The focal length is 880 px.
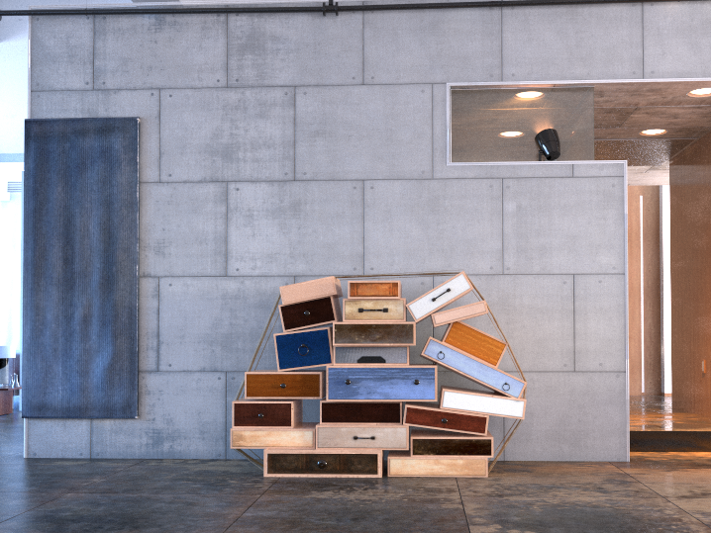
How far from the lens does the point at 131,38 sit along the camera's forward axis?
663 cm

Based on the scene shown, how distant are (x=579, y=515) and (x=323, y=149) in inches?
131

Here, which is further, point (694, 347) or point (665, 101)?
point (694, 347)

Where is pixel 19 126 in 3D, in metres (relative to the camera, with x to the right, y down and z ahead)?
(-2.92, -1.21, 7.74)

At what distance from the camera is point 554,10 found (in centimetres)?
641

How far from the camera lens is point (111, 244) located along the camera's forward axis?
6.47 m

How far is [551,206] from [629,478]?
78.9 inches

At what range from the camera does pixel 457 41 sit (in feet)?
21.2

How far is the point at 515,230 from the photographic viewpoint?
6297mm

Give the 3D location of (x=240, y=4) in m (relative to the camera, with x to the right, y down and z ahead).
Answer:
(-0.85, -1.92, 6.59)

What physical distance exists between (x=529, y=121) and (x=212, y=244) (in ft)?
8.16

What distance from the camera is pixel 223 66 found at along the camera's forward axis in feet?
21.5

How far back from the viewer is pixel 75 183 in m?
6.53

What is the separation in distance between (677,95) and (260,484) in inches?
167

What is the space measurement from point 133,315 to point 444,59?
2931mm

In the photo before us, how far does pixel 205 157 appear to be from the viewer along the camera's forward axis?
21.4 ft

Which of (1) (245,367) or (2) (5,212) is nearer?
(1) (245,367)

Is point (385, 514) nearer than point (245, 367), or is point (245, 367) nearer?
point (385, 514)

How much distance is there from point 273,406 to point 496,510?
71.9 inches

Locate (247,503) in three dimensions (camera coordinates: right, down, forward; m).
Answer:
(-0.57, 1.25, 4.56)

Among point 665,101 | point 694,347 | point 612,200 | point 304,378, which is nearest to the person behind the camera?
point 304,378

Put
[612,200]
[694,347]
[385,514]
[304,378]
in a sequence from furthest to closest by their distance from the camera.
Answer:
[694,347] > [612,200] > [304,378] > [385,514]

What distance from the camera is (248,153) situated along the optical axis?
6491 mm
